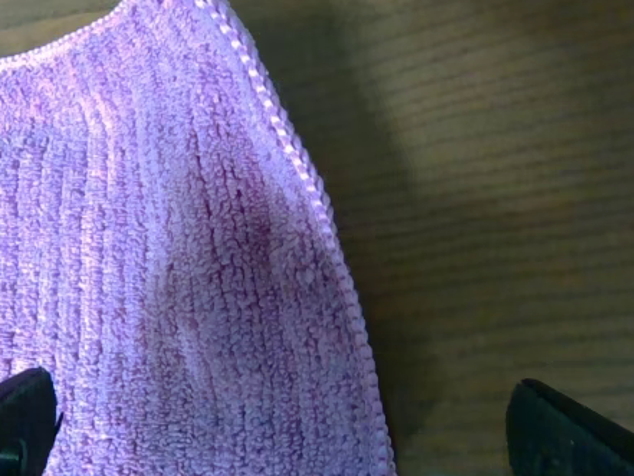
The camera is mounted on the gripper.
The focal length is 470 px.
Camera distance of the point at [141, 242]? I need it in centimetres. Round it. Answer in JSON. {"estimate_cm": 13}
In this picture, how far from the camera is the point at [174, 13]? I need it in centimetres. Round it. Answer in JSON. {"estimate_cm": 13}
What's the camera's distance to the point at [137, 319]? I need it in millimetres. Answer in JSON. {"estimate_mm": 124}
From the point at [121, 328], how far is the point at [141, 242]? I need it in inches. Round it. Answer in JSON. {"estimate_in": 1}
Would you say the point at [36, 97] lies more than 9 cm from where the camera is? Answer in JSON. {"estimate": true}
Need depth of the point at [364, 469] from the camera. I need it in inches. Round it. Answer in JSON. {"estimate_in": 4}
